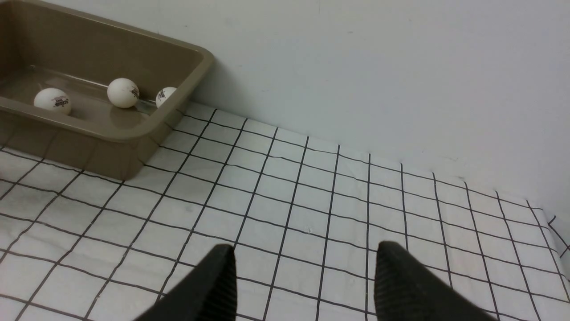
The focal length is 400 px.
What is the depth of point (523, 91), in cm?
50.2
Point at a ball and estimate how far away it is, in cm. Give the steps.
Pixel: (123, 94)
Edges: (123, 78), (123, 108)
Apparent size = 108 - 78 = 30 px
Real size: about 3.9 cm
Distance from the camera = focal length * real size / apparent size = 400 * 3.9 / 30 = 52.0 cm
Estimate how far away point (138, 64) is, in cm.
55.7
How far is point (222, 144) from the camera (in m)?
0.544
